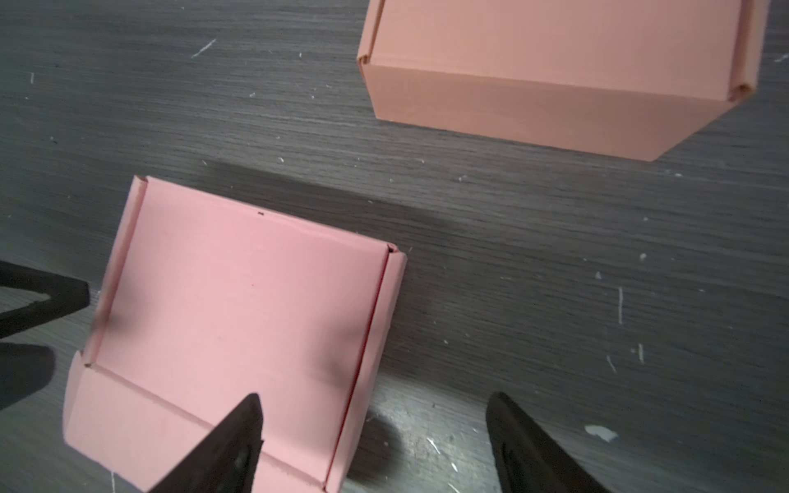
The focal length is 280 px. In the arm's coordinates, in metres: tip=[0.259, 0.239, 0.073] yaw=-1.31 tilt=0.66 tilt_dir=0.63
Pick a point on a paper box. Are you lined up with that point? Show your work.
Paper box: pixel (248, 298)
Where the gripper would land if it went straight down: (404, 362)
Error right in the image: about -0.067 m
Error up in the image: about 0.033 m
Image right, in the arm's axes = (cos(yaw), sin(yaw)) = (cos(-1.31), sin(-1.31)) = (0.258, -0.966)
Image up, in the arm's axes = (-sin(yaw), cos(yaw)) = (0.966, 0.258)
Move = error right * image right + error up * image up = -0.067 * (0.258, -0.966) + 0.033 * (0.966, 0.258) = (0.015, 0.073) m
New position = tip + move = (0.259, 0.239) + (0.015, 0.073) = (0.274, 0.312) m
Distance to move = sqrt(0.015^2 + 0.073^2) = 0.075 m
Lined up (within 0.02 m)? 0.075 >= 0.02, so no
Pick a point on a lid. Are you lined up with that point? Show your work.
Lid: pixel (623, 45)
Where the gripper would land if it went straight down: (404, 362)
Error right in the image: about 0.096 m
Error up in the image: about 0.126 m
Image right, in the arm's axes = (cos(yaw), sin(yaw)) = (cos(-1.31), sin(-1.31)) = (0.258, -0.966)
Image up, in the arm's axes = (-sin(yaw), cos(yaw)) = (0.966, 0.258)
Move = error right * image right + error up * image up = 0.096 * (0.258, -0.966) + 0.126 * (0.966, 0.258) = (0.146, -0.060) m
New position = tip + move = (0.259, 0.239) + (0.146, -0.060) = (0.405, 0.179) m
Distance to move = sqrt(0.146^2 + (-0.060)^2) = 0.158 m
Lined up (within 0.02 m)? 0.158 >= 0.02, so no
